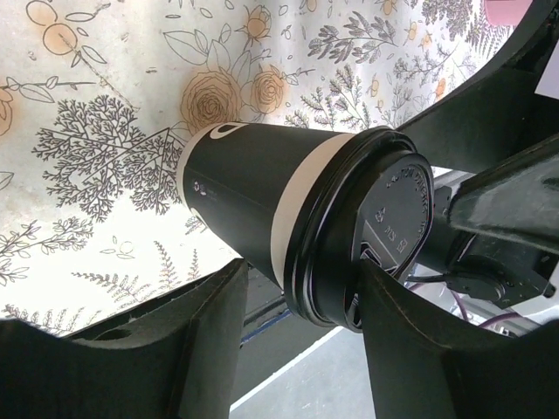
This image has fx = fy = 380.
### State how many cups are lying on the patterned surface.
There is one cup on the patterned surface.

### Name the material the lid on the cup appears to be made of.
Black plastic

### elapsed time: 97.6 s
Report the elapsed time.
The elapsed time is 97.6 s.

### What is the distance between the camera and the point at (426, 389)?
6.1cm

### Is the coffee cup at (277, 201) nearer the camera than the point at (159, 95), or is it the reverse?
the coffee cup at (277, 201)

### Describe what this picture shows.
A black gripper is at a dark takeout cup with a black lid, which lies on its side on a surface printed with flowers and leaves.

